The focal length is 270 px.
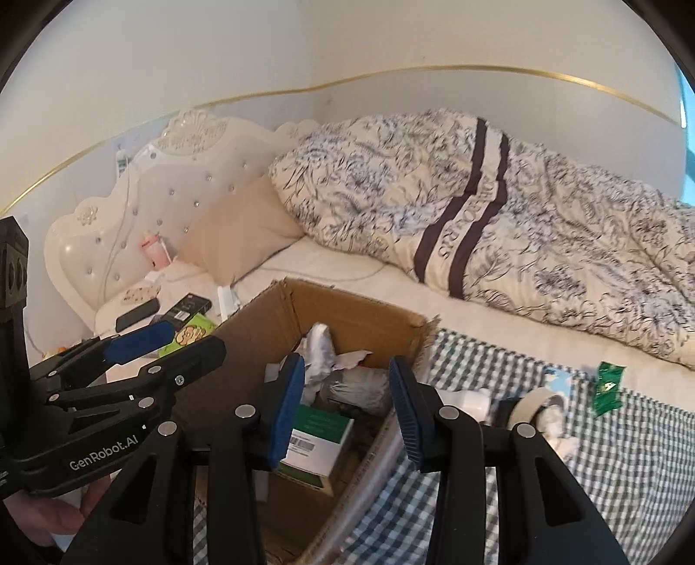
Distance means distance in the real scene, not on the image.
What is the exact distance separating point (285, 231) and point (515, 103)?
1066 mm

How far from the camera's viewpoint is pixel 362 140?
745 mm

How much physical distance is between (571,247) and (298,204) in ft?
2.478

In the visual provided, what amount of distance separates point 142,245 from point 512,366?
1.121 m

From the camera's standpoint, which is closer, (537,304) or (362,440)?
(362,440)

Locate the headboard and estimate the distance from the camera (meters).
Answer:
(143, 204), 0.761 meters

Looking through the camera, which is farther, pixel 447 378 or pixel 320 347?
pixel 447 378

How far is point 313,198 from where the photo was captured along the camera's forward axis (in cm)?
73.7

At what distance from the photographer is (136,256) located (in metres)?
0.762

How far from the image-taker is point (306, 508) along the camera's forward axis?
0.234 m

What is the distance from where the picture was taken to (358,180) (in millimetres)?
722

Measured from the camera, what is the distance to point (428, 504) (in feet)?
0.737

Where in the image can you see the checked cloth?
(587,456)

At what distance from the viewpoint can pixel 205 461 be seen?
64 millimetres

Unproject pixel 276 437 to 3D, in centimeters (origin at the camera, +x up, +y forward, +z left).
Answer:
(-4.6, 7.4, 2.2)

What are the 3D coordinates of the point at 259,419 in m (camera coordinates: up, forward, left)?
(-0.042, 0.079, 0.029)

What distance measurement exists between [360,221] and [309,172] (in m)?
0.242

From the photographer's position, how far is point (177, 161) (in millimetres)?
838

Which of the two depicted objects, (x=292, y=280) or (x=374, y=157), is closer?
(x=292, y=280)
